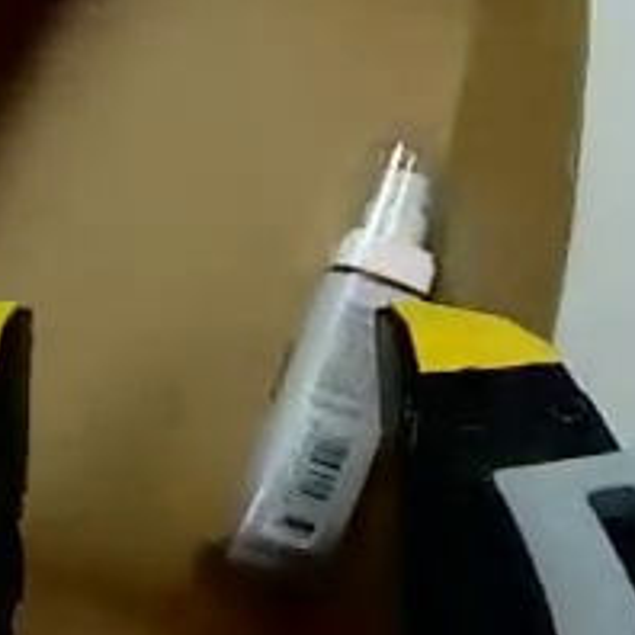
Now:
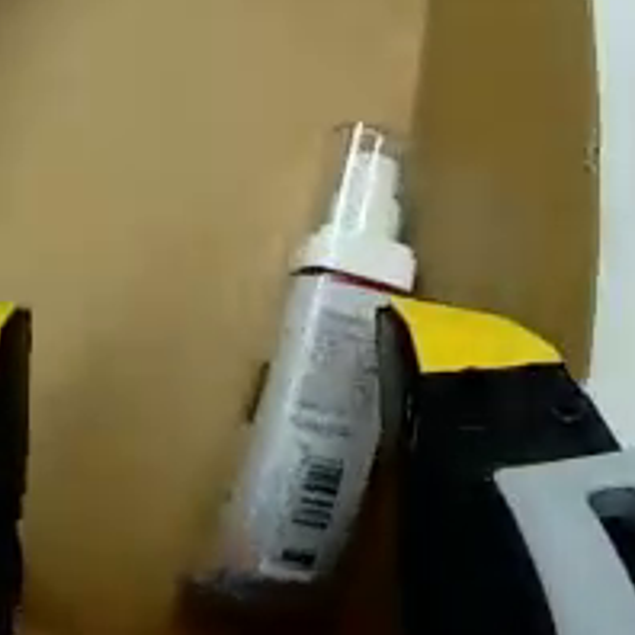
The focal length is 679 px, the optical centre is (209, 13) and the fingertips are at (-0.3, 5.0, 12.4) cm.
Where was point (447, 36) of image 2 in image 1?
[484, 65]
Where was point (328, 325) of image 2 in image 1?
[350, 317]
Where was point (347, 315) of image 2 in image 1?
[367, 309]
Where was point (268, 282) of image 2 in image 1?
[303, 276]
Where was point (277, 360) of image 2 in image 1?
[301, 345]
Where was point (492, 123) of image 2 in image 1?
[510, 137]
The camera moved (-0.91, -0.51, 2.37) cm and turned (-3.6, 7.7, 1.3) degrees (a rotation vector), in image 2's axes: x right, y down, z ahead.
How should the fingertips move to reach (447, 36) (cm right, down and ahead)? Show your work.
Match in image 1: (484, 65)
Lens distortion: too large to triangulate
Estimated depth ≈ 19.4 cm
Right of the camera ≈ 7.1 cm
Down from the camera ≈ 0.7 cm
Offset = (right, down, depth) − fingertips = (7.1, 0.7, 19.4) − (-0.3, 5.0, 12.4) = (7.4, -4.3, 7.0) cm
Would closing now pinch that exact spot? no
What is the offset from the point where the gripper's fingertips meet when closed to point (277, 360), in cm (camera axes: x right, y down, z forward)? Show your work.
Match in image 1: (301, 345)
Lens distortion: significant, but it mostly cancels in the depth
Without the rotation = (301, 345) rotated by (3.6, -7.7, -1.3) degrees = (215, 290)
Disparity in y = 290 − 360 = -70 px
Pixels from centre = 290 − 13 = 277 px
Depth = (focal length × move down − pixels from centre × move ahead) / disparity = (679 × (-0.51) − 277 × 2.37) / (-70) = (-346.29 − 656.49) / (-70) = -1002.78 / (-70) = 14.3 cm
Right of the camera ≈ 1.6 cm
Down from the camera ≈ 8.1 cm
Offset = (right, down, depth) − fingertips = (1.6, 8.1, 14.3) − (-0.3, 5.0, 12.4) = (1.9, 3.1, 1.9) cm
Would closing now pinch that exact spot? no
